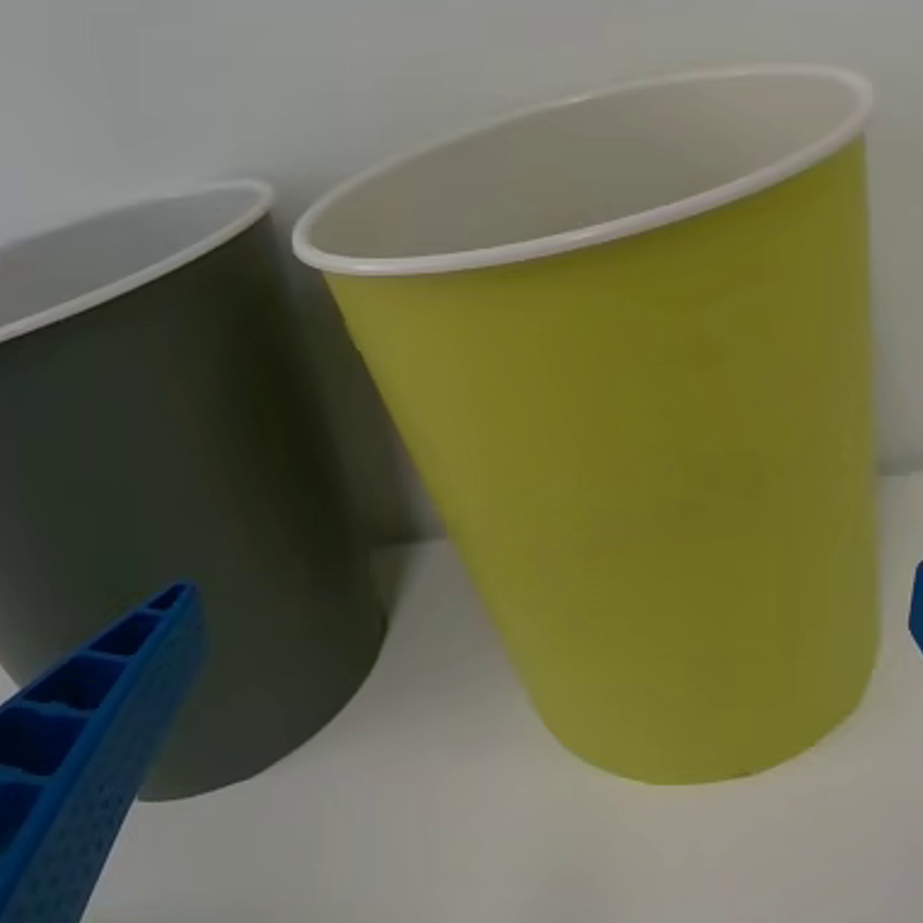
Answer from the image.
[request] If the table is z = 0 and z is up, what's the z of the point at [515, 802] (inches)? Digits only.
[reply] 0.0
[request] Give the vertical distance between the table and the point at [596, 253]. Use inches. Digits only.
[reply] 8.8
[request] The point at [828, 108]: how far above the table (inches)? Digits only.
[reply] 8.6
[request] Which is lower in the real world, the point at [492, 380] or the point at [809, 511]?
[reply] point at [809, 511]
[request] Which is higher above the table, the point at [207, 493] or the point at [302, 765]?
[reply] point at [207, 493]
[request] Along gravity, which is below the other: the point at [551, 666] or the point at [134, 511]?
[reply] point at [551, 666]
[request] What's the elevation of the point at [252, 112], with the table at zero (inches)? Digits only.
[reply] 10.1
